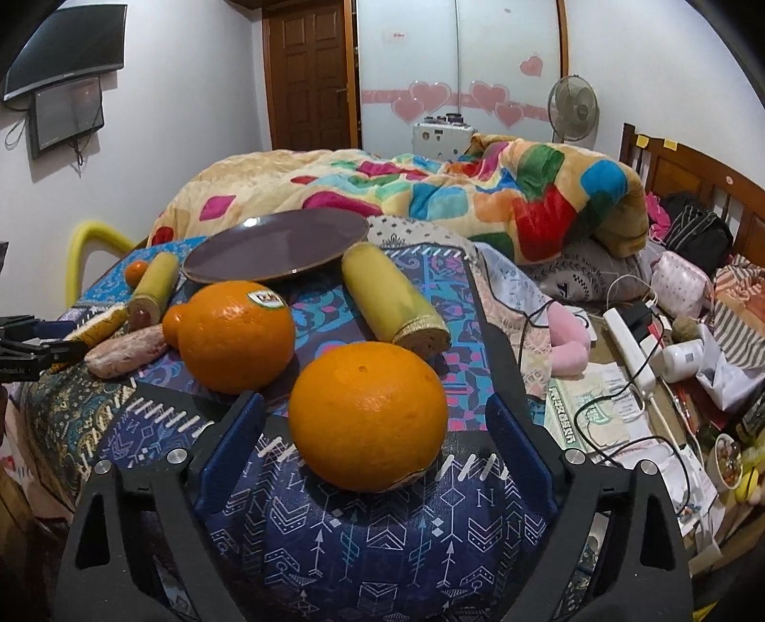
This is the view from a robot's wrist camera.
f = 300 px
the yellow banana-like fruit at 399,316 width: 35 millimetres.
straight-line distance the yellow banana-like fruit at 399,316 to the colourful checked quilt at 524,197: 556 millimetres.
